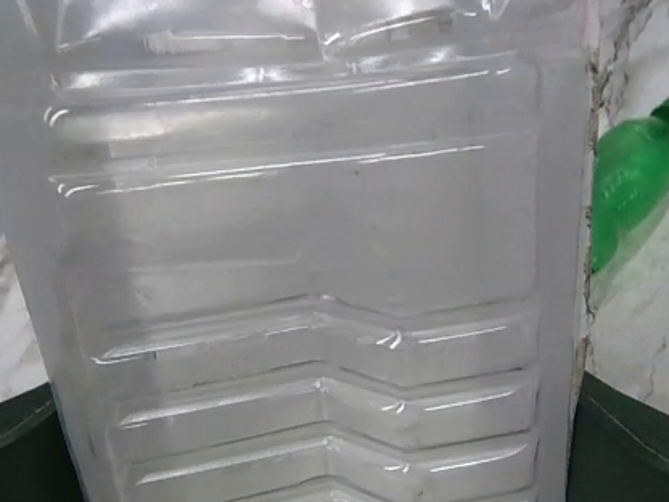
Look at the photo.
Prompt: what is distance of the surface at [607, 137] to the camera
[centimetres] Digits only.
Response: 42.5

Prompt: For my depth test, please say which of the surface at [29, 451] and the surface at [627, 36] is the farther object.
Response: surface at [627, 36]

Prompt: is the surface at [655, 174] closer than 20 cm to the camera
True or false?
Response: false

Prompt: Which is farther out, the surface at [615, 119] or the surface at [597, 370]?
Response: surface at [615, 119]

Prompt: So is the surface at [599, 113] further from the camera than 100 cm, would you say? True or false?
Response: false

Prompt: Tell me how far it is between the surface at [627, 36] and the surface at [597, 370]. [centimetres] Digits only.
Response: 28.0

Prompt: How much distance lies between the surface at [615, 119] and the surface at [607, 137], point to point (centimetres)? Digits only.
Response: 6.9

